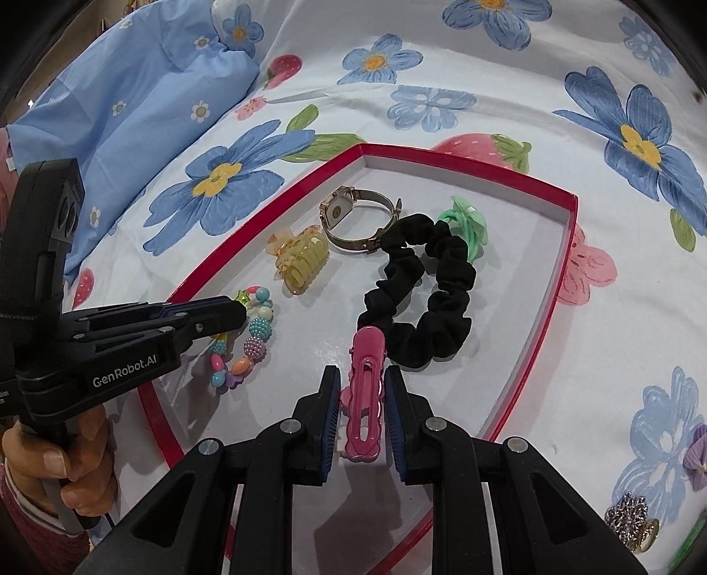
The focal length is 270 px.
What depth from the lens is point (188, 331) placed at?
0.126 m

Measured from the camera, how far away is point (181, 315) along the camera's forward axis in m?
0.124

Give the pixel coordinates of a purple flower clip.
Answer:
[696,451]

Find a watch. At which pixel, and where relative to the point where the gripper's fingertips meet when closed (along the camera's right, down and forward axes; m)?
(358, 221), offset (-0.002, -0.101, 0.078)

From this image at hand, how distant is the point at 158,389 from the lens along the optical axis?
0.153 meters

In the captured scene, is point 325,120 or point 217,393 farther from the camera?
point 325,120

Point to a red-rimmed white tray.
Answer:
[561, 283]

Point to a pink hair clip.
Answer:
(364, 407)

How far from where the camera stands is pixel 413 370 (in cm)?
13.1

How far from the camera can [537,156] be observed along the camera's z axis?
7.55 inches

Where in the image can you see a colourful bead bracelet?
(247, 340)

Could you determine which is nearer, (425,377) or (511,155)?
(425,377)

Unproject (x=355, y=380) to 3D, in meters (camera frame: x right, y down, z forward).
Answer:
(-0.001, 0.034, 0.118)

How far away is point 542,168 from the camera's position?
18.4 cm

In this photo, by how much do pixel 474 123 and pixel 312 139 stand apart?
0.201 m

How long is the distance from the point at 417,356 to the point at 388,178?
0.573 ft

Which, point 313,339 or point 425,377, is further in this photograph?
point 313,339

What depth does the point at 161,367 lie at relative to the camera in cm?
9.5

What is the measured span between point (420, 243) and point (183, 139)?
22.56 inches

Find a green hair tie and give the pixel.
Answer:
[464,225]

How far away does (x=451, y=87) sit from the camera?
26.3 centimetres

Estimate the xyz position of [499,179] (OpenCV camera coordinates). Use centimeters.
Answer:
(11.0, -9.8, 17.8)

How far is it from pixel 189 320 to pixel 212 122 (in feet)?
1.827
